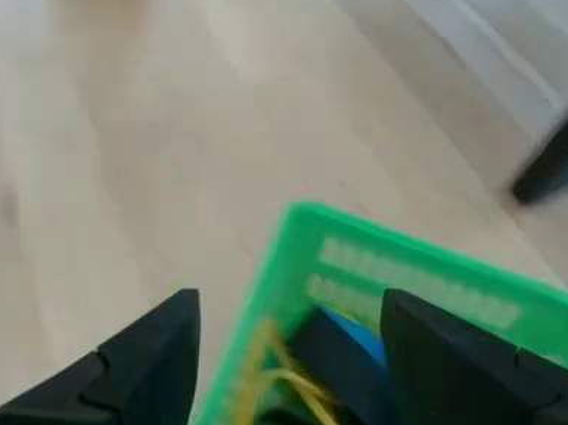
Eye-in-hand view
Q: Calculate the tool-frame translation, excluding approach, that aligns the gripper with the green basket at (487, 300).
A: Shift 3.0 inches right and 1.2 inches down.
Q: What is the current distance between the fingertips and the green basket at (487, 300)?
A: Distance is 4.1 inches.
